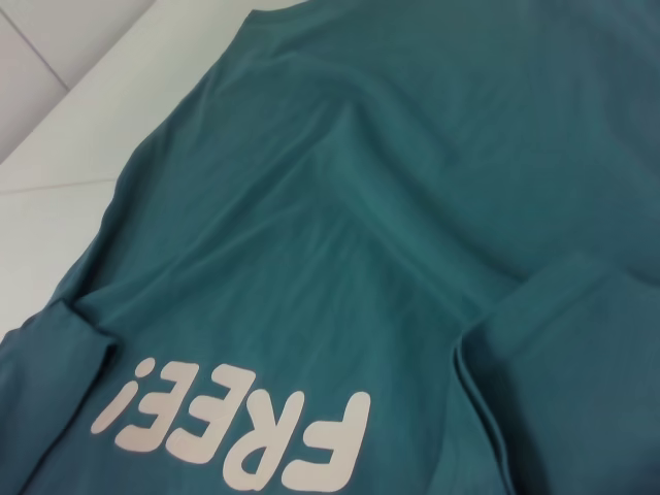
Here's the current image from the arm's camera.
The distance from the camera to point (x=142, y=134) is 25.5 inches.
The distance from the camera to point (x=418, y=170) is 14.8 inches.
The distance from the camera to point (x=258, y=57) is 24.3 inches.
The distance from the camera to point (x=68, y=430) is 14.4 inches.
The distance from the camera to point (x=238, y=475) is 11.2 inches.
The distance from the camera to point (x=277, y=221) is 16.2 inches.
